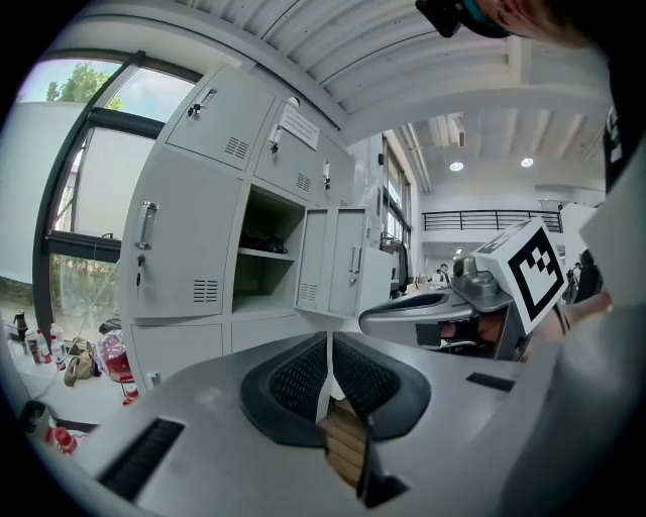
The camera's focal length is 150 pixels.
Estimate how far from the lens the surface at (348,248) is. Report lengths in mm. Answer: Maybe 553 mm.
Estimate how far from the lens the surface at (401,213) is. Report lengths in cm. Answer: Estimated at 401.3 cm.
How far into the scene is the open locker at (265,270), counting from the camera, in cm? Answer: Looks like 81.5 cm.
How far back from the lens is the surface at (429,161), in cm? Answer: Its depth is about 427.1 cm.
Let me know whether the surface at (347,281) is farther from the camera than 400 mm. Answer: Yes
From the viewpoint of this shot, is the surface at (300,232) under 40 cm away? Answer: No
